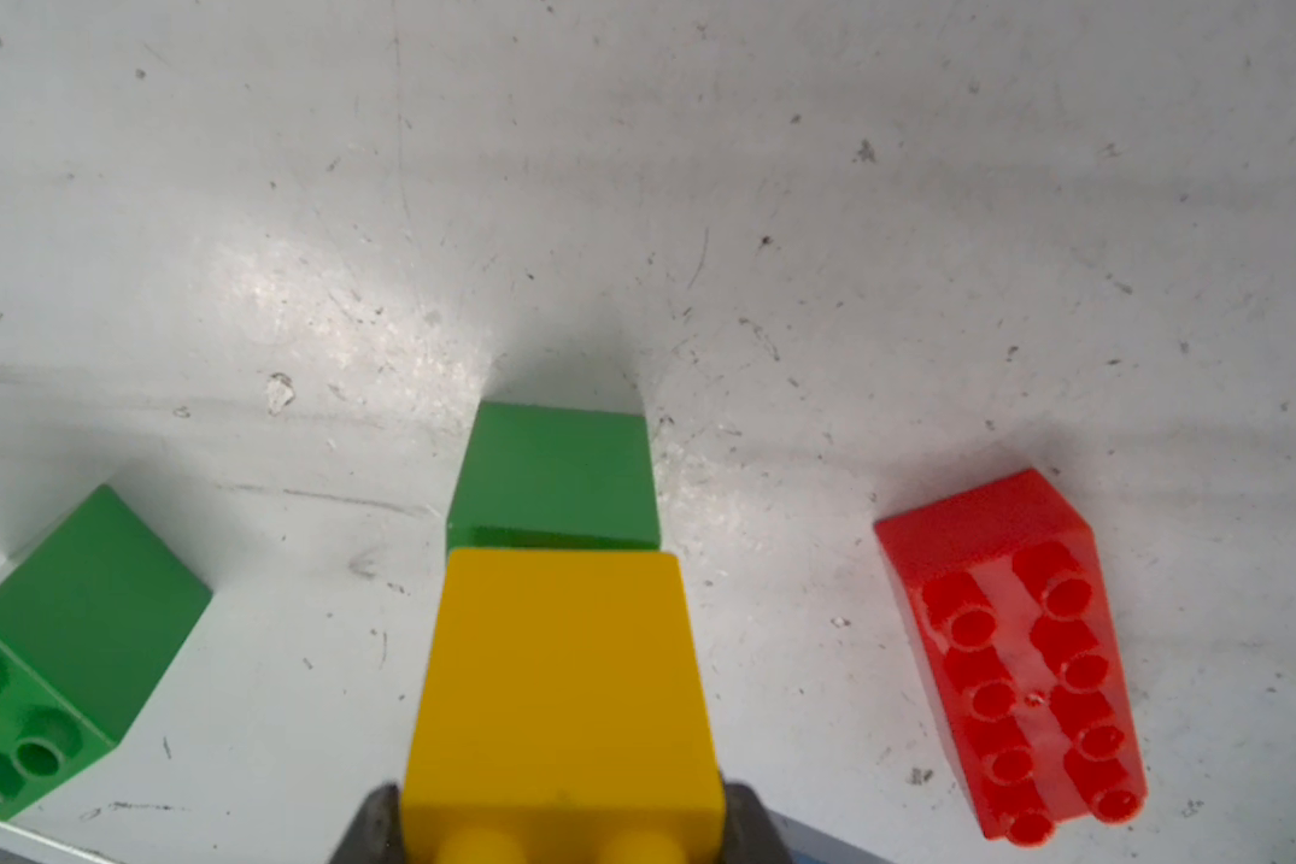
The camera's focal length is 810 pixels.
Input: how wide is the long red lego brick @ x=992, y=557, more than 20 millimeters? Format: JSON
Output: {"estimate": true}
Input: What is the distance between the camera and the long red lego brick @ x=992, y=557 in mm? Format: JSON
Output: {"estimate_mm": 141}
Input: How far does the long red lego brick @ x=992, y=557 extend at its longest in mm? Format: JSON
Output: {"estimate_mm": 66}
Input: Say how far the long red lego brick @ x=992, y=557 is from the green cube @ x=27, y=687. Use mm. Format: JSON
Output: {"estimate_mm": 163}
